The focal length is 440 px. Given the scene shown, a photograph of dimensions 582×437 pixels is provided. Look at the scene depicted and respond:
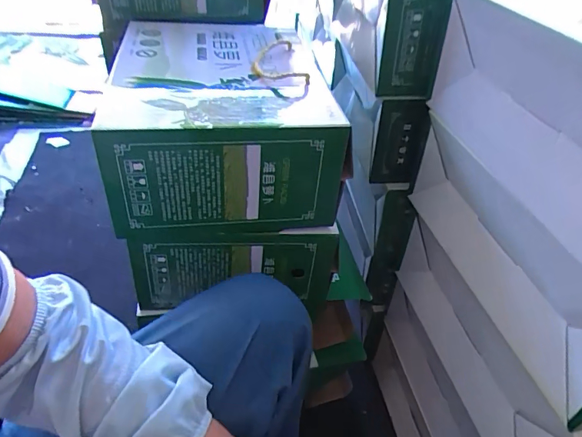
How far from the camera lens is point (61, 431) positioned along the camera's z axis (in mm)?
321

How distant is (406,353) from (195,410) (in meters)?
0.470

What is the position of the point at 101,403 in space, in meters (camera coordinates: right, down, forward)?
(-0.143, 0.139, 0.328)

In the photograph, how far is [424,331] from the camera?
66.5cm

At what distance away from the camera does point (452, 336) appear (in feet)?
1.920

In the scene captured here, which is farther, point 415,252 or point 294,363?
point 415,252

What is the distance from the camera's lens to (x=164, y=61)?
0.556m

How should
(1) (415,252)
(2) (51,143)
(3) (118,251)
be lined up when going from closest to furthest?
(1) (415,252) < (3) (118,251) < (2) (51,143)

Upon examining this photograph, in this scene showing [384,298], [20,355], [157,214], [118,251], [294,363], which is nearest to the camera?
[20,355]

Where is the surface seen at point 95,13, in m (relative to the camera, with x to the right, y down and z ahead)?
(-0.775, -0.813, 1.730)

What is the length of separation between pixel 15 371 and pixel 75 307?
0.058 m

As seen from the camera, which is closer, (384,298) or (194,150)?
(194,150)

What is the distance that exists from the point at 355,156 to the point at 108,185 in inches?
17.42

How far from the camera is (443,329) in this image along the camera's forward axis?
0.602m

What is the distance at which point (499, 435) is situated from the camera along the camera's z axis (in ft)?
1.620

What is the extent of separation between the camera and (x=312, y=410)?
820 millimetres

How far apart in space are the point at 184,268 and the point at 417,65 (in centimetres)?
39.3

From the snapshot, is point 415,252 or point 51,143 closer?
point 415,252

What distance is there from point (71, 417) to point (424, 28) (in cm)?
52.9

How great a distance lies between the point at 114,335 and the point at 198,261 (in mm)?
203

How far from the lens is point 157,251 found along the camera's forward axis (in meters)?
0.529

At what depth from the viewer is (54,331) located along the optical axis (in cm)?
31.6

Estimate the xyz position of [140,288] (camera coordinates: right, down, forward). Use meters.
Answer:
(-0.196, 0.092, 0.567)
